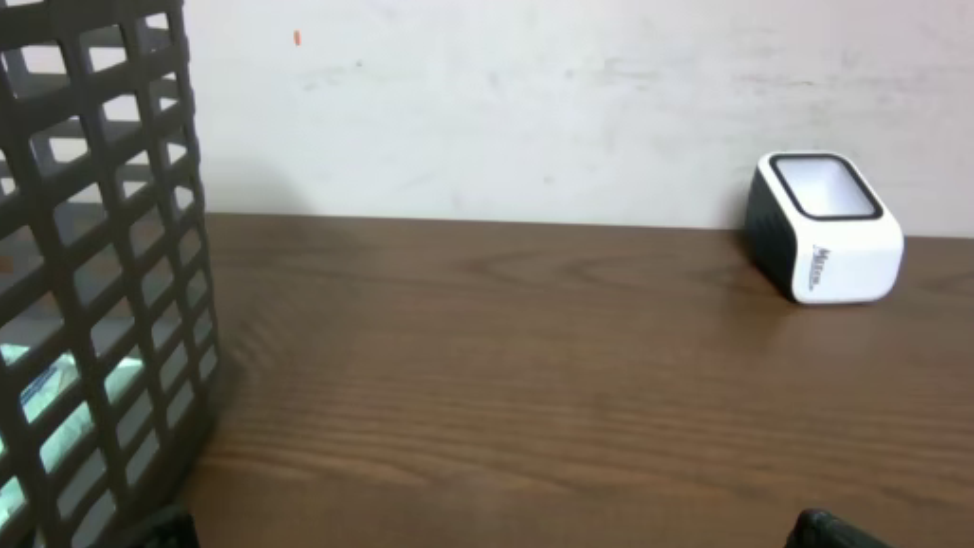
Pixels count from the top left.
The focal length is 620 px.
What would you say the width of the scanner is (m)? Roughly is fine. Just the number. 0.13
